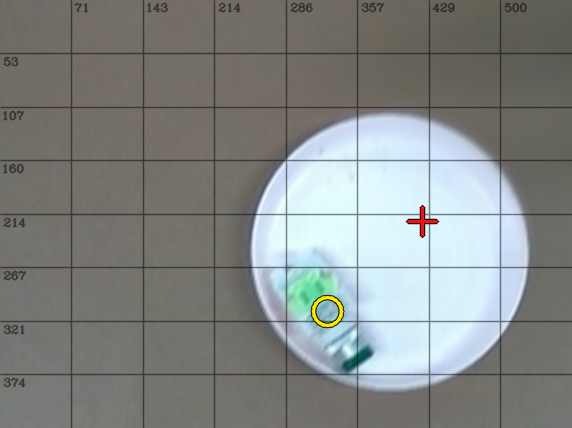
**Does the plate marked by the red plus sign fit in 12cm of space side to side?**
nope

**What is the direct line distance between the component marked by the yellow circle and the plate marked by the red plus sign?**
9.5cm

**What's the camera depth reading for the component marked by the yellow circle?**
56.9cm

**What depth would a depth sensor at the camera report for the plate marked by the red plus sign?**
59.9cm

